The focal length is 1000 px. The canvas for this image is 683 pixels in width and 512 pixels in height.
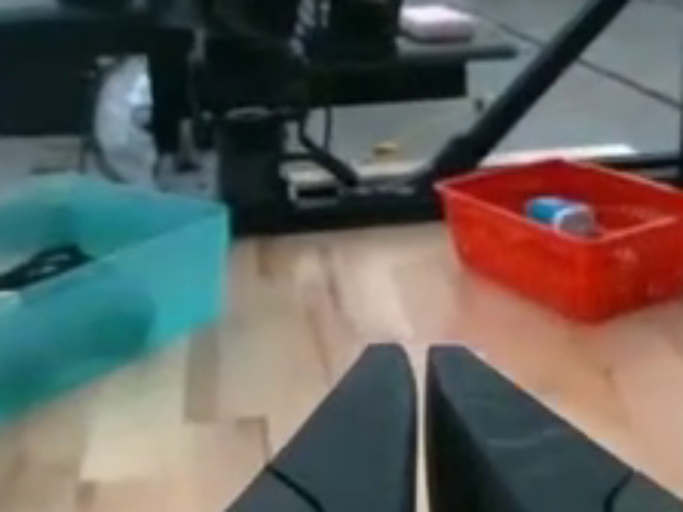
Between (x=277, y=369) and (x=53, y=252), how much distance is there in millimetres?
203

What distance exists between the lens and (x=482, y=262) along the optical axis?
0.667m

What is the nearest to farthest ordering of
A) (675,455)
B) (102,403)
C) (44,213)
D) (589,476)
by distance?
(589,476) → (675,455) → (102,403) → (44,213)

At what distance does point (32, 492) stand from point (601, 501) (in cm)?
43.2

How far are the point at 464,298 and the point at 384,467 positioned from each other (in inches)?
22.18

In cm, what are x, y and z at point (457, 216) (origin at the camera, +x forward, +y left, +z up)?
(68.1, -7.9, 2.8)

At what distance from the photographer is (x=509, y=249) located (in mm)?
635

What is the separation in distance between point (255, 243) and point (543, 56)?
10.40 inches

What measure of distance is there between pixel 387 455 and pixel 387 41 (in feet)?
1.591

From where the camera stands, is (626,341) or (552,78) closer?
(626,341)

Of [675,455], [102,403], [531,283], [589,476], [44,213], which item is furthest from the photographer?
[44,213]

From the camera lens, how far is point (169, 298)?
1.937 ft

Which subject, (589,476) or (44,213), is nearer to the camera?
(589,476)

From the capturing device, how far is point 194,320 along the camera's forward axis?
0.612 metres

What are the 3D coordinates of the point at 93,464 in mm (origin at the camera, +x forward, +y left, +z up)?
(480, 120, -100)

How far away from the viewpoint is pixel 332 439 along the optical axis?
8.1 centimetres

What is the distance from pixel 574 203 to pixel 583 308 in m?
0.152

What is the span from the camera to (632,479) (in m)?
0.074

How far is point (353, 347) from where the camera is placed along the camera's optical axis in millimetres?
577

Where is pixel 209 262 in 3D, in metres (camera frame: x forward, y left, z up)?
(0.611, 0.081, -0.003)

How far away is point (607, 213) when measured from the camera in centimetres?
69.8

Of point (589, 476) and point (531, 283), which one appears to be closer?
point (589, 476)

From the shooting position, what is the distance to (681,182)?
811 millimetres
